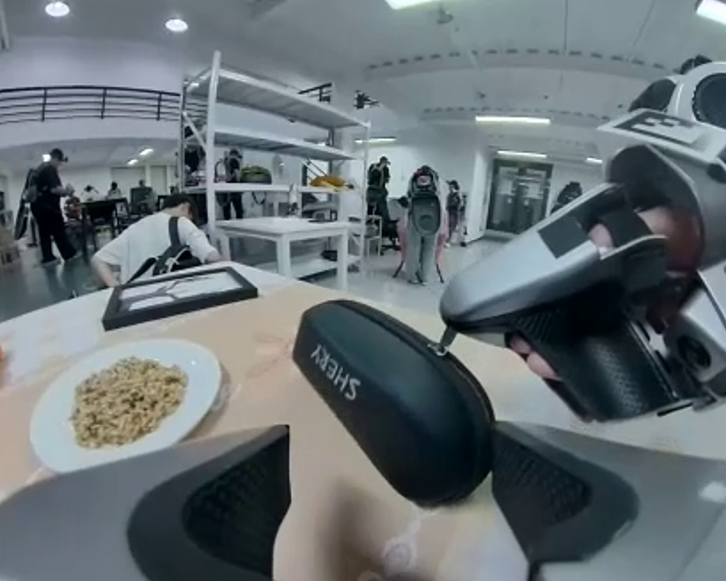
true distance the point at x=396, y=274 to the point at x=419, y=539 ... 318 centimetres.
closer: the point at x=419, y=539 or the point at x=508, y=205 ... The point at x=419, y=539.
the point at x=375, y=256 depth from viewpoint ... 398 centimetres.
